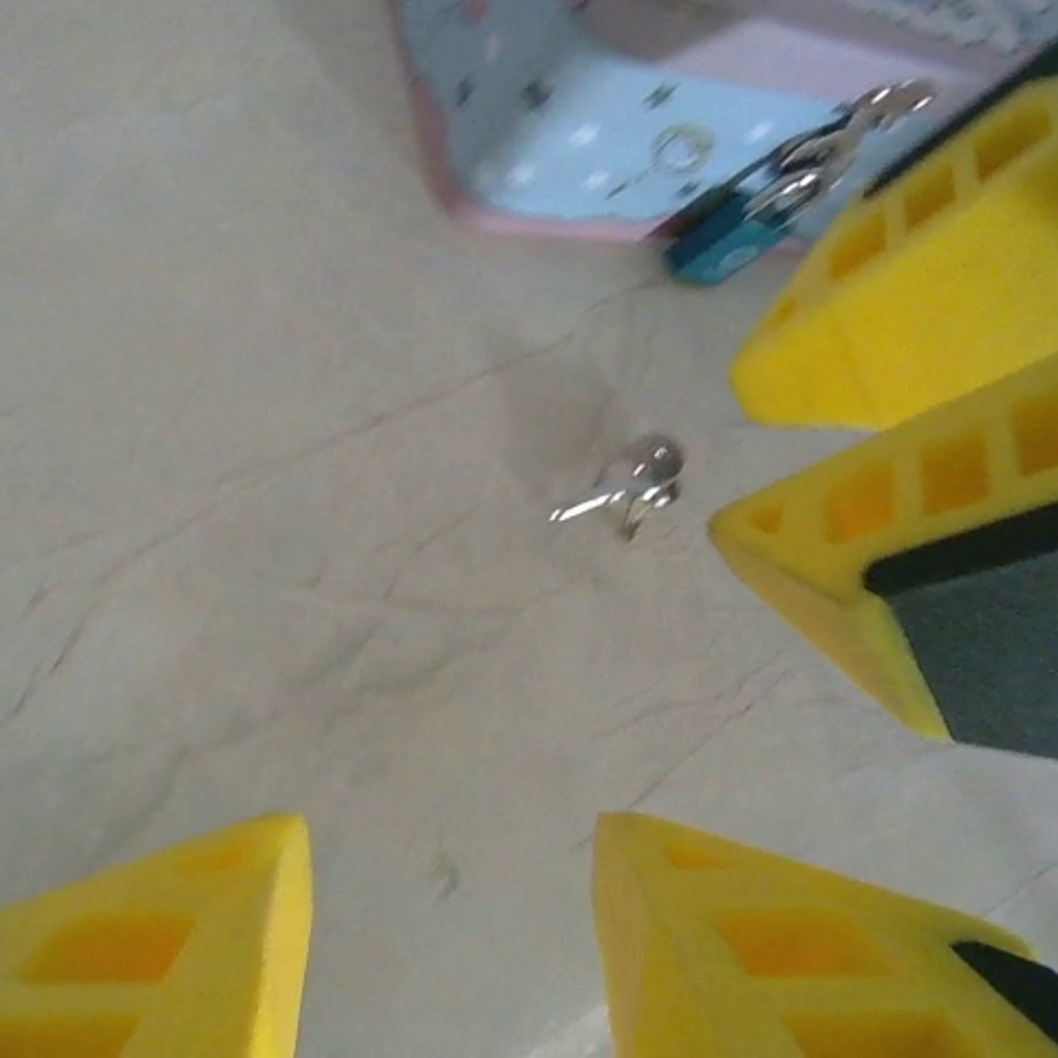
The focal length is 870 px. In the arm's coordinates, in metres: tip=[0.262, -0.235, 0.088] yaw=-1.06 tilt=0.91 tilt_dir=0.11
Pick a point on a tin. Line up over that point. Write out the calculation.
Tin: pixel (569, 133)
Going straight down, the gripper lands at: (268, 860)
Error right in the picture ≈ 0.041 m
Error up in the picture ≈ 0.142 m
Picture right, in the arm's axes = (cos(yaw), sin(yaw)) = (cos(-1.06), sin(-1.06)) = (0.489, -0.872)
Picture up, in the arm's axes = (-sin(yaw), cos(yaw)) = (0.872, 0.489)
Move = error right × picture right + error up × picture up = 0.041 × (0.489, -0.872) + 0.142 × (0.872, 0.489) = (0.144, 0.034) m
New position = tip + move = (0.262, -0.235) + (0.144, 0.034) = (0.406, -0.201) m
Distance to move = √(0.144² + 0.034²) = 0.148 m
Lined up already (within 0.02 m)? 0.148 ≥ 0.02, so no
